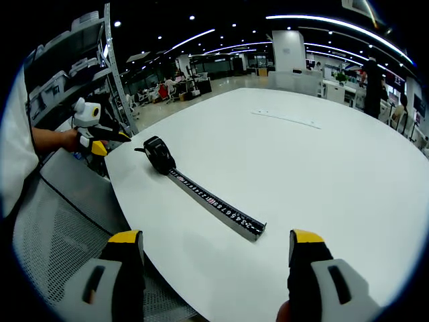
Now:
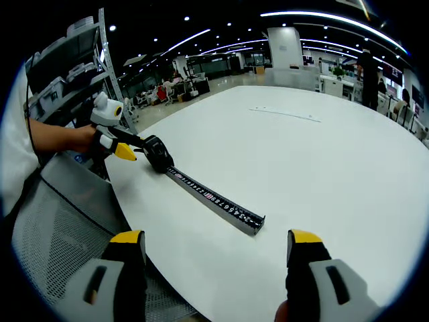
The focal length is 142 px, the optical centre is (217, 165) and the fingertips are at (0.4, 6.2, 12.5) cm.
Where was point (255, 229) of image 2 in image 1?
[256, 236]
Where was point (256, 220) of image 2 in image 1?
[257, 227]
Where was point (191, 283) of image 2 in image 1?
[191, 285]
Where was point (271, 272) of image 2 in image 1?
[270, 276]
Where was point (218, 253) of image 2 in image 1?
[219, 257]
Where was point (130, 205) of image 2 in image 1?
[130, 205]
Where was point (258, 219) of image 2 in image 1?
[259, 225]
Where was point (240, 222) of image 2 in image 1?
[241, 228]
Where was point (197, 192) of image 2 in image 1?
[199, 196]
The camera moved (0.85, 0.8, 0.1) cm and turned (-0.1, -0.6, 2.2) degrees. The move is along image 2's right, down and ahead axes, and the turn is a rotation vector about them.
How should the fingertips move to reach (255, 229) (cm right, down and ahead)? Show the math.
In image 1: (256, 236)
Lens distortion: too large to triangulate
Depth ≈ 17.5 cm
Right of the camera ≈ 5.1 cm
Down from the camera ≈ 8.8 cm
Offset = (right, down, depth) − fingertips = (5.1, 8.8, 17.5) − (0.4, 6.2, 12.5) = (4.7, 2.6, 5.0) cm
Between the fingers? no
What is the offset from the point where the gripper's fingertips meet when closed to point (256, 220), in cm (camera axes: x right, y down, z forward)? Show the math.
In image 1: (257, 227)
Lens distortion: small
Corrected for the turn = (257, 227) rotated by (0.1, 0.6, -2.2) degrees = (261, 225)
Shift in x = 261 − 256 = 5 px, too small to triangulate
Depth ≈ 18.4 cm
Right of the camera ≈ 5.5 cm
Down from the camera ≈ 7.8 cm
Offset = (right, down, depth) − fingertips = (5.5, 7.8, 18.4) − (0.4, 6.2, 12.5) = (5.1, 1.6, 5.9) cm
Between the fingers? no
